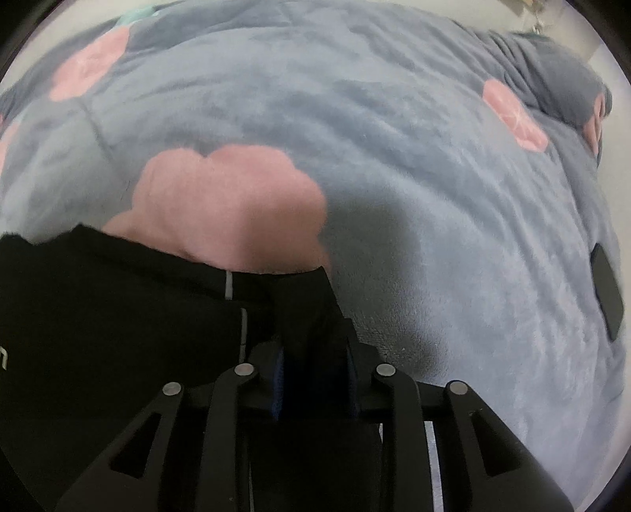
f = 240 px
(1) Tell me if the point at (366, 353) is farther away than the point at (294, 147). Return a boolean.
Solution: false
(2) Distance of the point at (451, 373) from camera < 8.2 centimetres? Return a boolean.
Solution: false
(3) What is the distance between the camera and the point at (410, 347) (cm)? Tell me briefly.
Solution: 12.1 centimetres, roughly.
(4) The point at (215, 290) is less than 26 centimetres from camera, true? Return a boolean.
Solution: true
